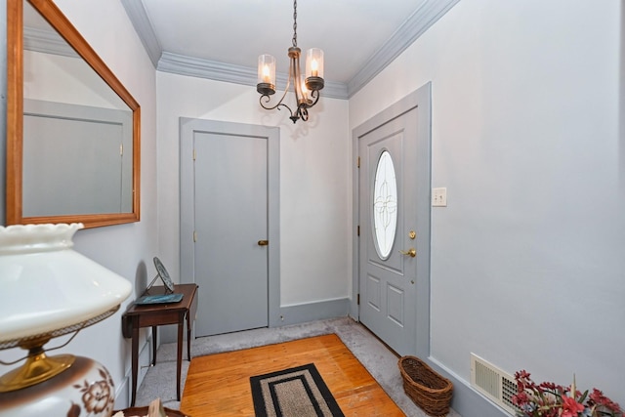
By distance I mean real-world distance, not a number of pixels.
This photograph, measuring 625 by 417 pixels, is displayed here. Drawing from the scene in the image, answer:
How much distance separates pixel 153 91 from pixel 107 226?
1.54 m

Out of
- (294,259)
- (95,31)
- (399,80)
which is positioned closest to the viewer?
(95,31)

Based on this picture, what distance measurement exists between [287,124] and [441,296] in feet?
6.99

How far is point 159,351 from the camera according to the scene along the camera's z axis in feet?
7.93

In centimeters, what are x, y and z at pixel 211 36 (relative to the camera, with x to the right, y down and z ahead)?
(-82, -139, 226)

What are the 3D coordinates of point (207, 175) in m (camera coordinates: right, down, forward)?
(-1.01, -0.32, 2.68)

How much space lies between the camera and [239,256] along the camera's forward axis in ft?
9.17

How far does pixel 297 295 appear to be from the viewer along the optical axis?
9.84 feet

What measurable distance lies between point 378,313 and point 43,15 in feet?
9.20

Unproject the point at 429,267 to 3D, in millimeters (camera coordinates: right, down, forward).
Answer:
(819, 411, 1960)

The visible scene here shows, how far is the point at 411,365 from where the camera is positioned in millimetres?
2027

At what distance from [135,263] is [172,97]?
1.55 m

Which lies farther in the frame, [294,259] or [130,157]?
[294,259]

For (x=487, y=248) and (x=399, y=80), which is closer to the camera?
(x=487, y=248)

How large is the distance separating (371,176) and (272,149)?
103 centimetres

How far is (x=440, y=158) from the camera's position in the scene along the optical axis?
1.84 m

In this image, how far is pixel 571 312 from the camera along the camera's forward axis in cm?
119

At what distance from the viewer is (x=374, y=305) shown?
2689 millimetres

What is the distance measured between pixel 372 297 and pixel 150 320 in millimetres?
1879

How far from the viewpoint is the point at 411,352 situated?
7.04 feet

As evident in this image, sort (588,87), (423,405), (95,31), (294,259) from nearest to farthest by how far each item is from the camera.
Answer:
(588,87), (95,31), (423,405), (294,259)

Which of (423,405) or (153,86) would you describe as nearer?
(423,405)

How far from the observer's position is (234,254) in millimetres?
2777
